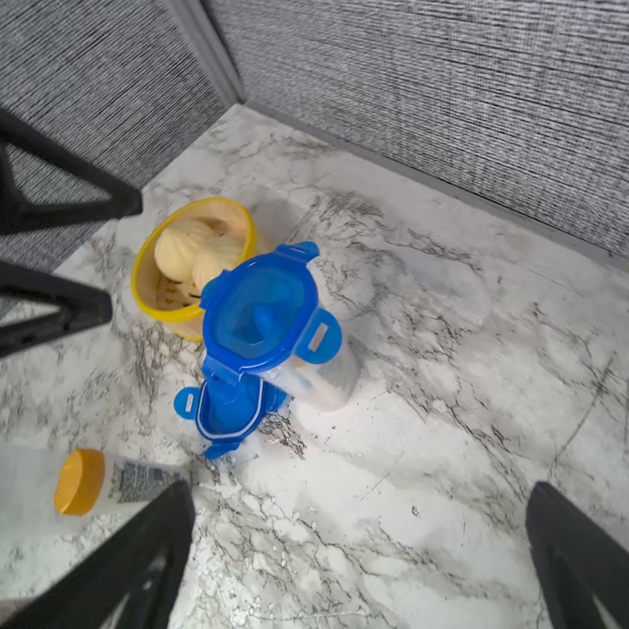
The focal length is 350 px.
### How far ahead along the tool axis is the blue lid @ (260, 300) from the TCP in inches?
6.1 inches.

### Need the left-right offset of the blue lid @ (260, 300) wrt the fingertips. (Unit: inches)
Left by 2.8 inches.

